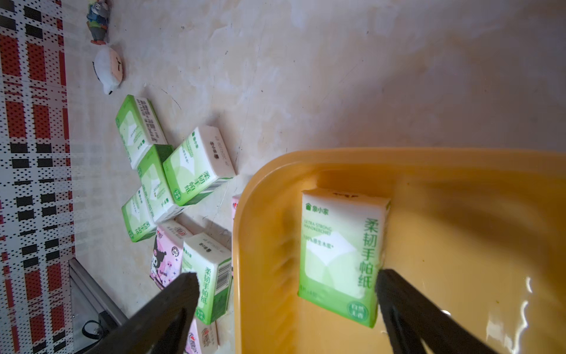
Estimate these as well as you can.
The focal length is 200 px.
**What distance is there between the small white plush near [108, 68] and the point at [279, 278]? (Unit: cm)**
roughly 35.2 centimetres

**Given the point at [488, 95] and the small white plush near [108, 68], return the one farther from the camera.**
the small white plush near [108, 68]

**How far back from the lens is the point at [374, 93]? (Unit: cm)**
roughly 13.5 centimetres

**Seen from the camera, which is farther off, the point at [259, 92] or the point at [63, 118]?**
the point at [63, 118]

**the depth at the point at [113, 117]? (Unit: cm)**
roughly 33.5 centimetres

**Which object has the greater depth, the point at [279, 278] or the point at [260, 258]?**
the point at [279, 278]

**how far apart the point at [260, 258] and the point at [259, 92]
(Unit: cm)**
roughly 13.4 centimetres

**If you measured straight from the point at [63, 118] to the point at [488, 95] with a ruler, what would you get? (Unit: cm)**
roughly 72.9 centimetres

